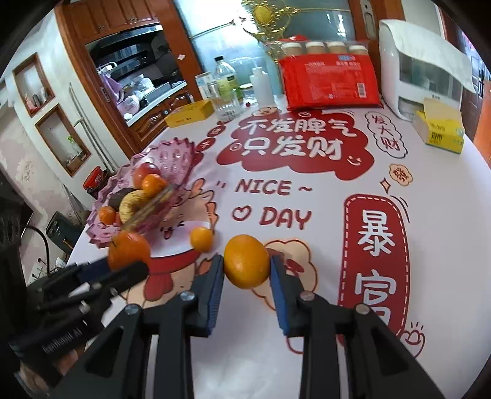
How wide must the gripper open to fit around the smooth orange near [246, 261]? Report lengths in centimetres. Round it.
approx. 3 centimetres

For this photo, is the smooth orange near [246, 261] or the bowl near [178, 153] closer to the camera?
the smooth orange

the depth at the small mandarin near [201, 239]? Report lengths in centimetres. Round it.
approx. 24 centimetres

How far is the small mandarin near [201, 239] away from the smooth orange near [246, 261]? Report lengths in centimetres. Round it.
approx. 15 centimetres

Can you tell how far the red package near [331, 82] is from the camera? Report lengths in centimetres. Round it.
approx. 37 centimetres

